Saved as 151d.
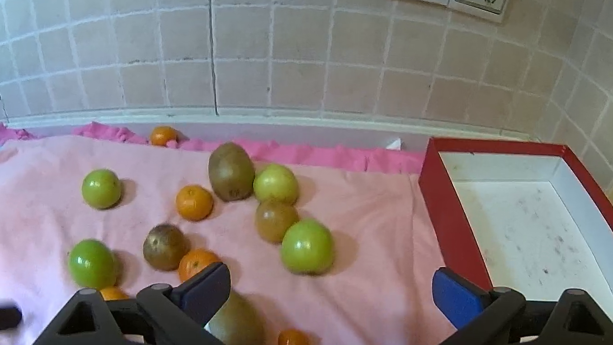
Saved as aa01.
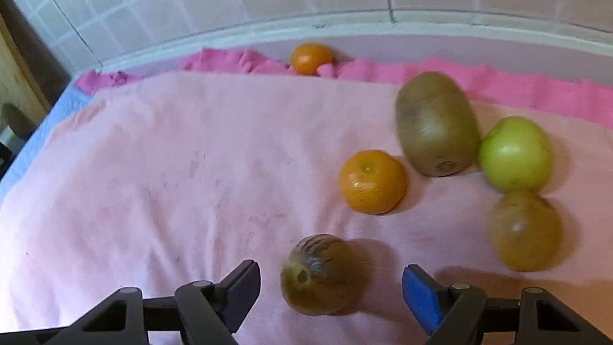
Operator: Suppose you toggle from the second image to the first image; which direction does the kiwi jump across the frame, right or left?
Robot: left
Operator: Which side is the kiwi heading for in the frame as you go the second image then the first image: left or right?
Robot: left
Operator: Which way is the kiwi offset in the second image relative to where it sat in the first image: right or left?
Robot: right
